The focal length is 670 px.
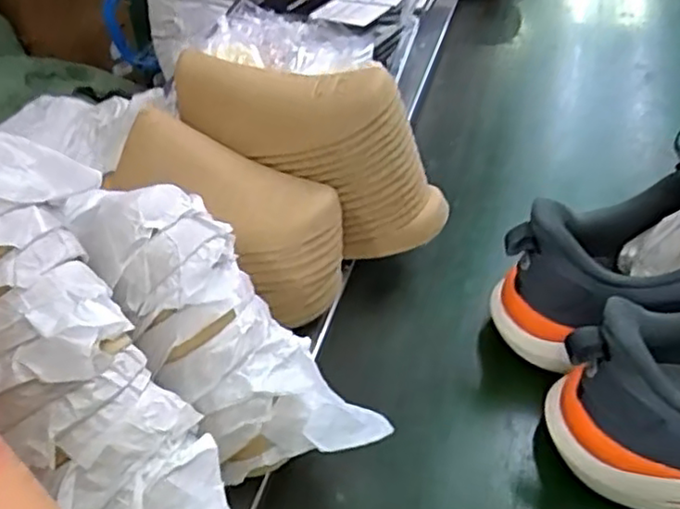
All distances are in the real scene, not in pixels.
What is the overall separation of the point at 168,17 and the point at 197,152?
728 mm

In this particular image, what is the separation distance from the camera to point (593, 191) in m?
0.748

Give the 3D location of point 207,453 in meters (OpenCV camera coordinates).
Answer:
(-0.070, 0.105, 0.346)

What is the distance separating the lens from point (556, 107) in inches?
34.11

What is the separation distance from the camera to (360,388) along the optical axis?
0.535m

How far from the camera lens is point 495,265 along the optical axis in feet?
2.061

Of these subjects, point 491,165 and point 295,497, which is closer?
point 295,497

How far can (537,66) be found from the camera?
3.089 feet

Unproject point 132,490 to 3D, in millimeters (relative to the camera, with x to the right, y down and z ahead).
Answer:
(-100, 114, 314)

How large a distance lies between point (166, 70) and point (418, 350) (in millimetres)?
895

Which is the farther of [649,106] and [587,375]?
[649,106]

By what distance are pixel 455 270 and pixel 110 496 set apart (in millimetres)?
400

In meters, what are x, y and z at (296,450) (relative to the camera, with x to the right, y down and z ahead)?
(-0.028, 0.124, 0.420)

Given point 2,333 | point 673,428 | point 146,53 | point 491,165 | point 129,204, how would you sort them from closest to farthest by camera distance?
point 2,333 → point 129,204 → point 673,428 → point 491,165 → point 146,53

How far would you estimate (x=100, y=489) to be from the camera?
30.7 cm

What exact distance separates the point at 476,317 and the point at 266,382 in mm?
251

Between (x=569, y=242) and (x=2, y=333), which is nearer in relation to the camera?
(x=2, y=333)

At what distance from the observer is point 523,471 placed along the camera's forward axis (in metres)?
0.499

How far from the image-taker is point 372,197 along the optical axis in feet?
1.825

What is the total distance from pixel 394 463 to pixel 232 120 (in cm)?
29.4

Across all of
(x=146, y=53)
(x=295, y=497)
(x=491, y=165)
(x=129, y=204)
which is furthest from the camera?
(x=146, y=53)

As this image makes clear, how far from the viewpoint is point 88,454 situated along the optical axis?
305 mm

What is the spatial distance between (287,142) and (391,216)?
0.109 m
